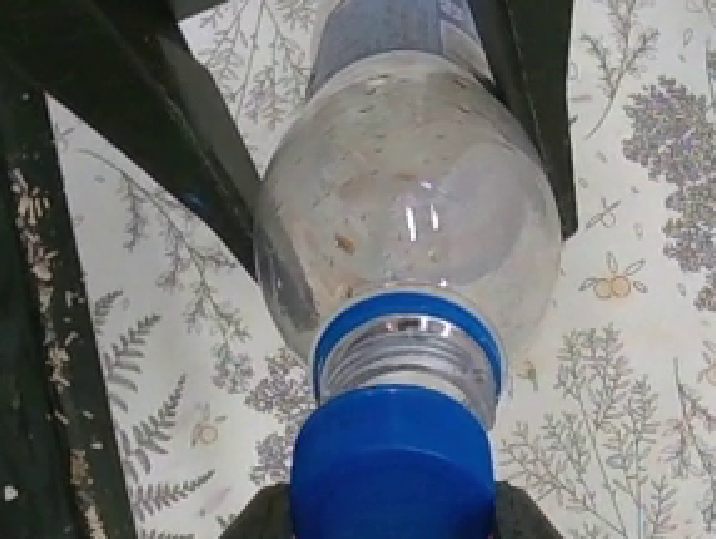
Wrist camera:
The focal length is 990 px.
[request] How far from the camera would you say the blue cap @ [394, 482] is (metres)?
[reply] Somewhere near 0.131 metres.
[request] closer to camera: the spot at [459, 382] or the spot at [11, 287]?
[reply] The spot at [459, 382] is closer.
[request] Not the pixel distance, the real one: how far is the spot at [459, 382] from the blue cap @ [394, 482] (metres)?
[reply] Estimated: 0.022 metres.
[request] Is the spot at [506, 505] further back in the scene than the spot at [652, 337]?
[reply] no
